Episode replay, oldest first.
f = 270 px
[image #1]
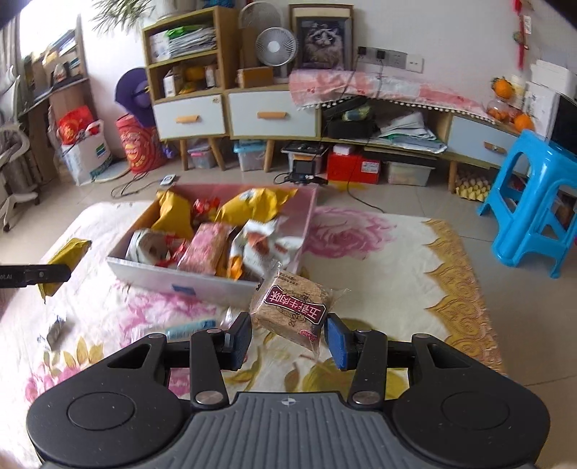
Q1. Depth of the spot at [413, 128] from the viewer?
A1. about 0.933 metres

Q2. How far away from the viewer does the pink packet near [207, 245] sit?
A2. about 0.310 metres

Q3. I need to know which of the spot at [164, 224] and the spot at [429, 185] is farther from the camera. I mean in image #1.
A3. the spot at [429, 185]

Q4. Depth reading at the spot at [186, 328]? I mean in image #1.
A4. about 0.248 metres

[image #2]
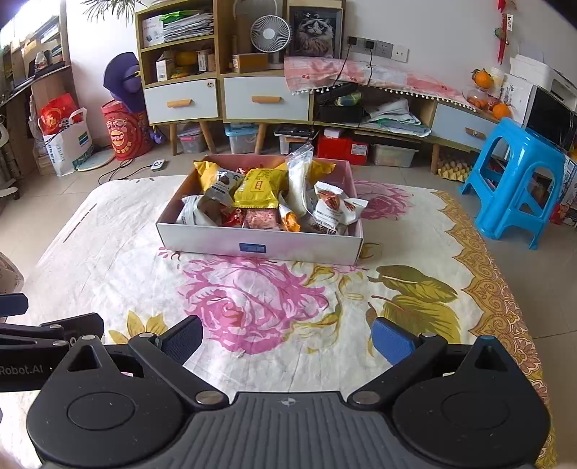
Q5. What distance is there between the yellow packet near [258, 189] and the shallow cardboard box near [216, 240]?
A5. about 0.081 metres

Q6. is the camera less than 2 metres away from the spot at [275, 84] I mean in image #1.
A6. yes

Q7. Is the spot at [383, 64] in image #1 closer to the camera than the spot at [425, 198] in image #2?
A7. no

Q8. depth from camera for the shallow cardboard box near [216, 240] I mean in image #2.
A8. about 0.311 metres

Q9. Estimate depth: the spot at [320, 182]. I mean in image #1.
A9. about 1.048 metres

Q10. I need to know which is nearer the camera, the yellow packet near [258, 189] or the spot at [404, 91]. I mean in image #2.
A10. the yellow packet near [258, 189]

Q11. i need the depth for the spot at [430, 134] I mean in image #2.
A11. about 1.002 metres

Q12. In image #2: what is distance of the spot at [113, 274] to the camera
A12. about 0.309 metres

